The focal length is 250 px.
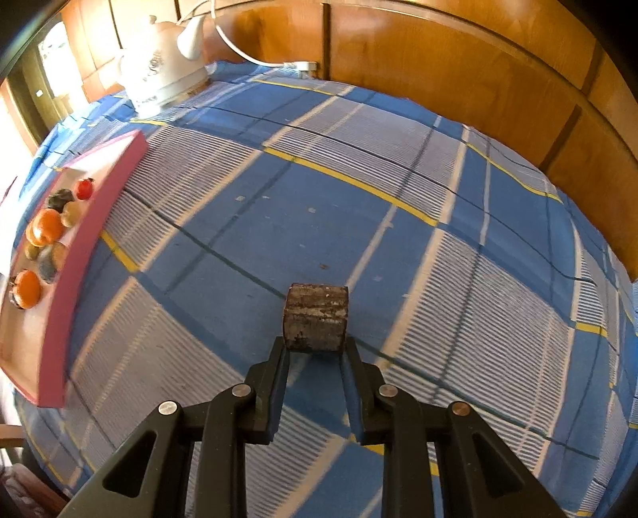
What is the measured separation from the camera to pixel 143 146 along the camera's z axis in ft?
0.661

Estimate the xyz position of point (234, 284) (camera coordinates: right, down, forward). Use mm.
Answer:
(-49, 4, 145)

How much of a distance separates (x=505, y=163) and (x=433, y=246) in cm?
20.2

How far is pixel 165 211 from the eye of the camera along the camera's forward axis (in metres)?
0.171

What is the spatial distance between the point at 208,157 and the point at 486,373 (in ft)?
0.948

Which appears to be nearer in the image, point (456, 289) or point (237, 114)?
point (456, 289)

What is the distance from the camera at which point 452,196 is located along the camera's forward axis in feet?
0.589

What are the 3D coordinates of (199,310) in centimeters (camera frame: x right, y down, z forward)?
(-6.9, 2.0, 13.6)

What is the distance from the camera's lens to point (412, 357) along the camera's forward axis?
0.127m

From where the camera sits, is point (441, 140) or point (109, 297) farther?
point (441, 140)

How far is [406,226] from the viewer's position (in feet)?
0.542

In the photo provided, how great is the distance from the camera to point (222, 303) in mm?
139

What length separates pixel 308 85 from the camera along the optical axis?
27.5 cm

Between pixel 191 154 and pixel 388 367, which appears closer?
pixel 388 367

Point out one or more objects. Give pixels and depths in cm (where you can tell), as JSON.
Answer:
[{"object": "brown cylindrical chunk", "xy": [315, 317], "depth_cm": 10.2}, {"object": "pink-rimmed tray", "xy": [68, 303]}, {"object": "counter", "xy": [399, 247], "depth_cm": 15.8}]

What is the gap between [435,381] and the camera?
119 millimetres

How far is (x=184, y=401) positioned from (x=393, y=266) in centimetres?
15.2

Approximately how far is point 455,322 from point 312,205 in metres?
0.127
